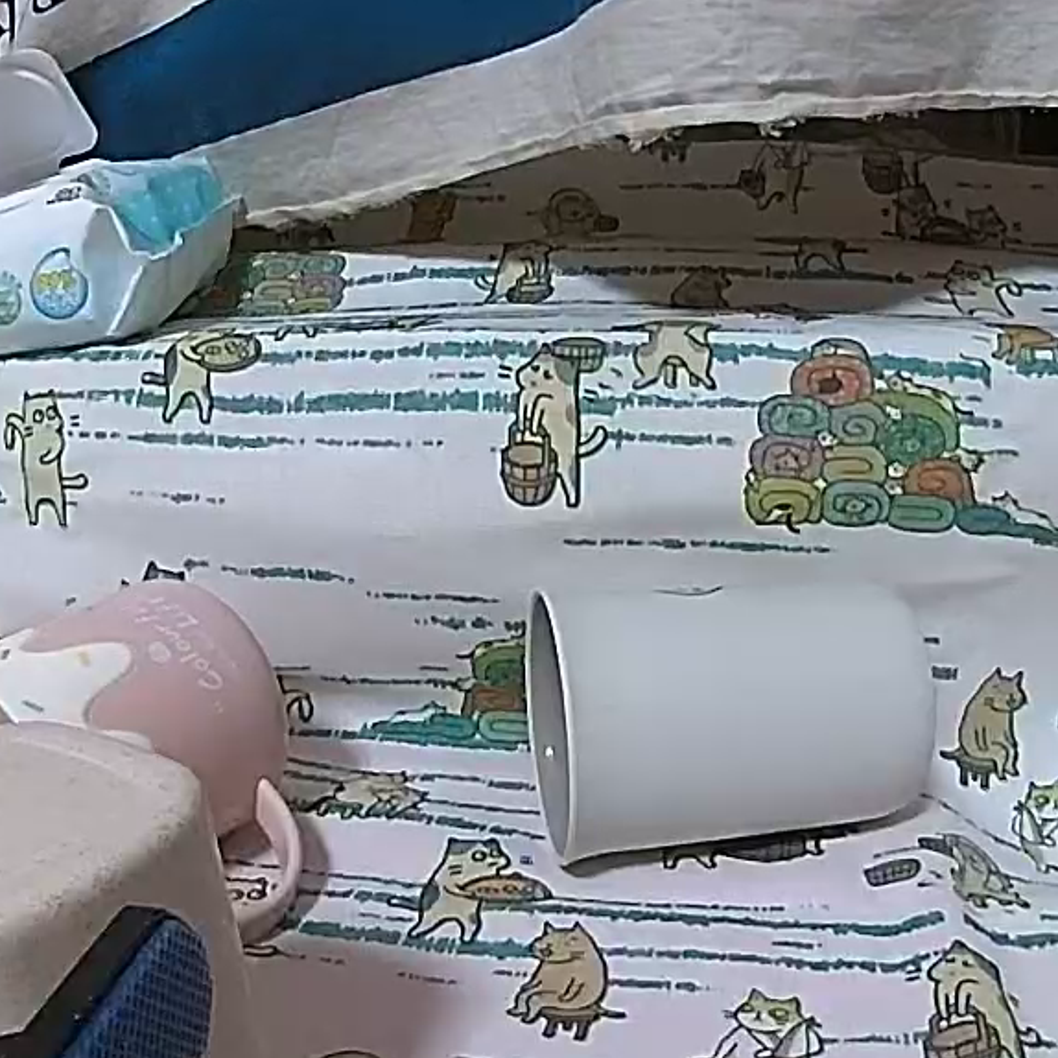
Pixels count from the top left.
If this photo were printed on thin paper, held up to a light and viewed from the back, on which side would the white mug at (x=728, y=712) be: left or right?
=> left
Which side of the pink mug at (x=164, y=670), left or right from the camera's view, can a gripper come in from sideways with no risk of bumping the white mug at (x=728, y=712)?
=> left
Placing a thin print of this photo face up on a lightbox and looking down, which side would the pink mug at (x=164, y=670) appear on: right or left?
=> left
